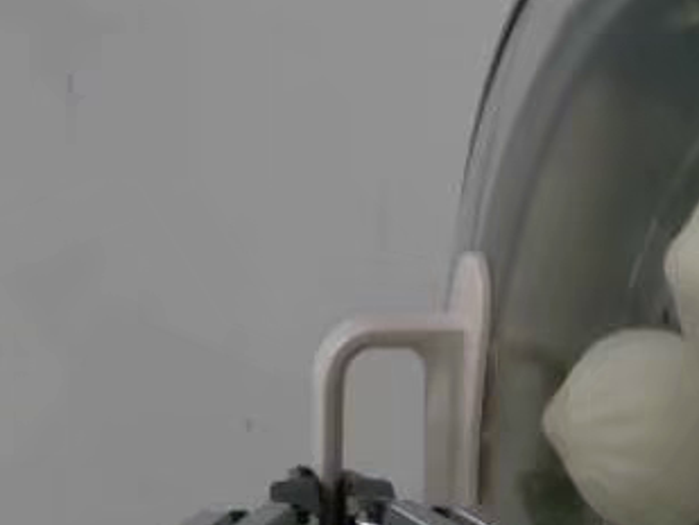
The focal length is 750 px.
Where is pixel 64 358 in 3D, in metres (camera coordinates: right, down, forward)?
(-0.200, 0.067, 0.503)

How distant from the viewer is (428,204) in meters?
0.521

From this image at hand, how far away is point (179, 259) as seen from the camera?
50.7 centimetres

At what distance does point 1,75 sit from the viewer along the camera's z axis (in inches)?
19.62

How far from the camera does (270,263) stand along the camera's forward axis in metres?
0.512

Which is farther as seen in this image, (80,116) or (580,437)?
(80,116)

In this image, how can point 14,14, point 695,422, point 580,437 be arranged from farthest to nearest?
point 14,14 > point 580,437 > point 695,422

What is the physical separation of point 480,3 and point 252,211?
210mm

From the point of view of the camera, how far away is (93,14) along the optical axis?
1.638 ft

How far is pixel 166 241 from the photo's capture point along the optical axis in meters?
0.505

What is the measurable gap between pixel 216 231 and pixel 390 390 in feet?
0.537

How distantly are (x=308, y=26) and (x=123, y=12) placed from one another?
125mm

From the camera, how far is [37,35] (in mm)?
499

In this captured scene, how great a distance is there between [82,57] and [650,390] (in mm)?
411

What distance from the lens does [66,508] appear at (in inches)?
19.90

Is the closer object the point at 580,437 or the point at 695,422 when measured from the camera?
the point at 695,422

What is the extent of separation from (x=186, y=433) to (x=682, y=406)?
13.48 inches

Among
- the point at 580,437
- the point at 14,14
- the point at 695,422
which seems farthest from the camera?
the point at 14,14

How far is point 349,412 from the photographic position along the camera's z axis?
52.0 cm

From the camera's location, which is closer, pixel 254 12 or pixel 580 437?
pixel 580 437

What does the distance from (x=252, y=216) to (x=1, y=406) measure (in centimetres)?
22.3

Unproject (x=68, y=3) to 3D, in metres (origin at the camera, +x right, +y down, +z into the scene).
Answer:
(-0.190, -0.174, 0.499)

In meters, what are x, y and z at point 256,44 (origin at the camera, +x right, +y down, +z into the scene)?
(-0.064, -0.146, 0.508)
